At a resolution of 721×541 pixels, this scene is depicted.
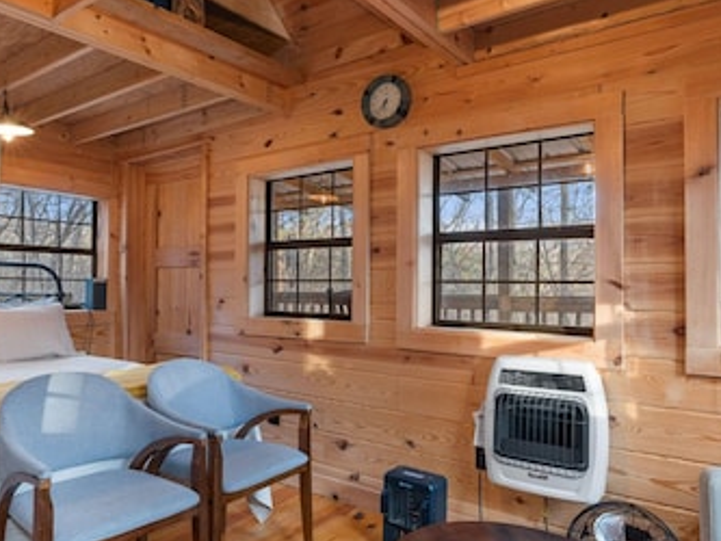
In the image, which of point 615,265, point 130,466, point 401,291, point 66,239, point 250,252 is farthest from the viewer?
point 66,239

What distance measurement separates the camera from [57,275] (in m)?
4.24

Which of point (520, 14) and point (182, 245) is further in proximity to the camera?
point (182, 245)

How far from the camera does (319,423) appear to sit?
335 cm

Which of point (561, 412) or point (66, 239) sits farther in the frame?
point (66, 239)

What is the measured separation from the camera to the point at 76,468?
6.78 ft

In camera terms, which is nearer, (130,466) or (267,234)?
(130,466)

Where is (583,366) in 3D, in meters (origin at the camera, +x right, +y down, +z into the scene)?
(0.88, 0.39, 2.46)

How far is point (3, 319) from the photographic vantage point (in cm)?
321

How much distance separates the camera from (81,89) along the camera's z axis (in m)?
3.44

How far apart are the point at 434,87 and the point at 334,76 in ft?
2.12

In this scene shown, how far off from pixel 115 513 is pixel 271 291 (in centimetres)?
222

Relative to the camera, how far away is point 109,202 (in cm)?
454

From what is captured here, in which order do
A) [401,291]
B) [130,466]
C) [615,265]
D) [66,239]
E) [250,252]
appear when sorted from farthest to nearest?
[66,239] → [250,252] → [401,291] → [615,265] → [130,466]

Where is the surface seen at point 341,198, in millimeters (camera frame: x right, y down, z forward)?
(-145, -444, 3570)

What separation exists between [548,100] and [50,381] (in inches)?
95.4

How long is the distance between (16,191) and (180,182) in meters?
1.26

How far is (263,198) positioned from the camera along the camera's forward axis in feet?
12.5

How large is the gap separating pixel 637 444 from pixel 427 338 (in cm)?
99

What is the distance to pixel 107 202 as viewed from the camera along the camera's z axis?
14.9 ft

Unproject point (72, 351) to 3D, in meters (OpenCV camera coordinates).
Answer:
(-1.89, 0.53, 3.52)

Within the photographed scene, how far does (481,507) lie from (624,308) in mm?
1136

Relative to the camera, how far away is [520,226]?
9.80 ft
